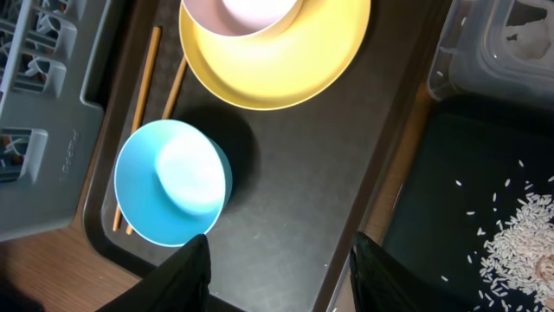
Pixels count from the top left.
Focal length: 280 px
Query: how far from the brown tray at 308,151 are the gripper tips right now
Answer in cm.
Result: 19.0 centimetres.
Query: Compute the lateral displacement of the round yellow plate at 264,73 from the center of the fingertips. Answer in cm.
Result: I'd say 1.2 centimetres to the left.
Query: Relative to my gripper, is the dish rack at 54,38 on the left or the right?
Result: Left, no doubt.
Query: Where does the round yellow plate lie vertically with respect to the gripper's line of approach, according to the wrist camera in cm?
Result: Approximately 2.8 centimetres up.
Query: Going 40 centimetres along the direction the fingers point: short of the round yellow plate still?
Result: No.
